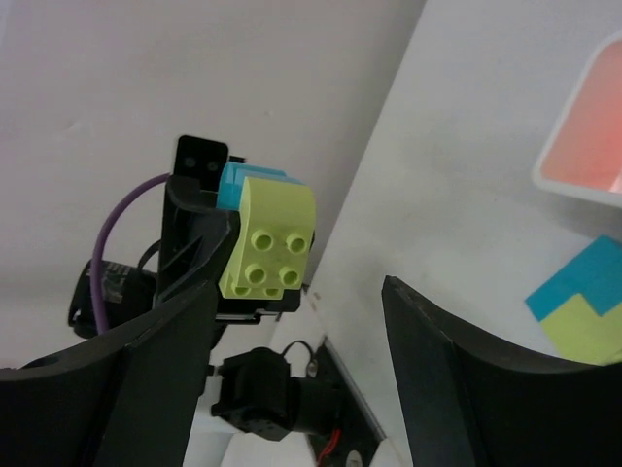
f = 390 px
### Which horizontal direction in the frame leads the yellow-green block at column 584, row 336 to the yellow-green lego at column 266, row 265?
left

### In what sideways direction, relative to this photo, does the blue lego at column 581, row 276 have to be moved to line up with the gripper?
left

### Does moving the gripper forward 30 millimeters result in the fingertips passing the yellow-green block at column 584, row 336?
yep

